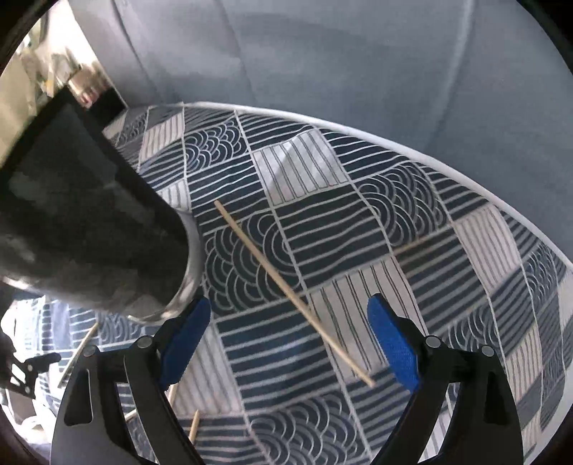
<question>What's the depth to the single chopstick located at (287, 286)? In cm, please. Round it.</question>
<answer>Its depth is about 16 centimeters.</answer>
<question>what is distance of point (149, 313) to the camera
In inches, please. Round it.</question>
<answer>I'd estimate 5 inches.</answer>
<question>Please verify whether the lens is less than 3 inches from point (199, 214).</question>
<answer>no</answer>
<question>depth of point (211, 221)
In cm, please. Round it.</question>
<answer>19 centimeters or so.</answer>
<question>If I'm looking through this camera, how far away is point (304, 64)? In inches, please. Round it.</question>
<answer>Its depth is about 6 inches.</answer>
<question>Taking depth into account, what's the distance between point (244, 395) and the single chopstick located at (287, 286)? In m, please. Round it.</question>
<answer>I'd say 0.09 meters.</answer>
